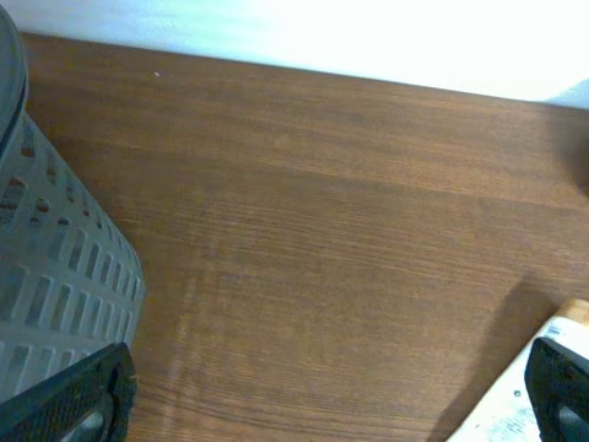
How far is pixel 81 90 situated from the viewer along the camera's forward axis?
0.53m

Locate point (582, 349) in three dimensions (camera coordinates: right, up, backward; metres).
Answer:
(0.263, -0.118, -0.337)

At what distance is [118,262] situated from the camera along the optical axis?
0.34 m

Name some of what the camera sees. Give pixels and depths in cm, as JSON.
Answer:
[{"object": "grey slatted basket", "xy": [14, 270], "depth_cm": 21.2}]

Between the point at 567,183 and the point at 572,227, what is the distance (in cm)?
5.7

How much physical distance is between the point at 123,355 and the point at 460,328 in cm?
37.2

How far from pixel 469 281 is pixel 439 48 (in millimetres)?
273

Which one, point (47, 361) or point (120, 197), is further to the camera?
point (120, 197)

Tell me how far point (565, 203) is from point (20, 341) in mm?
513

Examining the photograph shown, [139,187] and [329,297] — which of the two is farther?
[139,187]

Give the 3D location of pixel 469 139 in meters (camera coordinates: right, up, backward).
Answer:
(0.216, 0.101, -0.473)

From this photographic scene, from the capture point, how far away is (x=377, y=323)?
0.40m

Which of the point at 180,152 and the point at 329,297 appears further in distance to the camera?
the point at 180,152

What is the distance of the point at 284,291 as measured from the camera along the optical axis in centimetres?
41.9

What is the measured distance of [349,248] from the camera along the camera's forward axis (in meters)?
0.43

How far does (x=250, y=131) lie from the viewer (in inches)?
19.44

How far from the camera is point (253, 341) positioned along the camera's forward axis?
0.40 metres

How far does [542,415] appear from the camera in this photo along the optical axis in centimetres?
8.3
